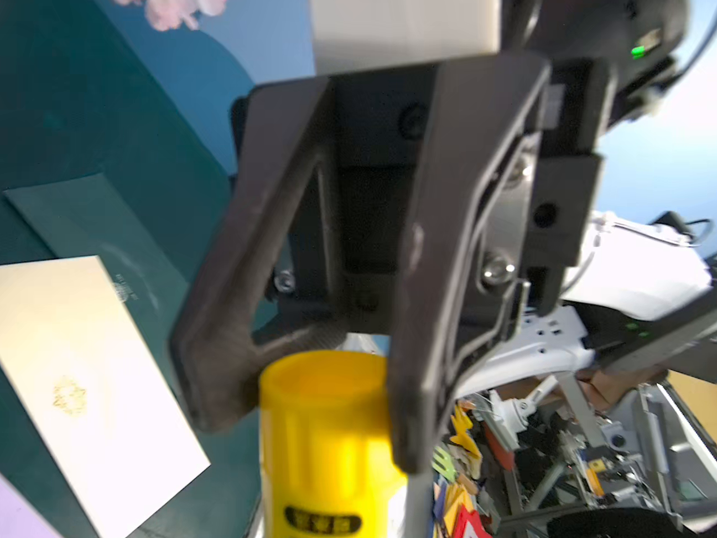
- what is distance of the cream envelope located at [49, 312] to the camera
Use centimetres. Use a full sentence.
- Judging by eye, the cream envelope located at [49, 312] is 30.0 centimetres from the camera.
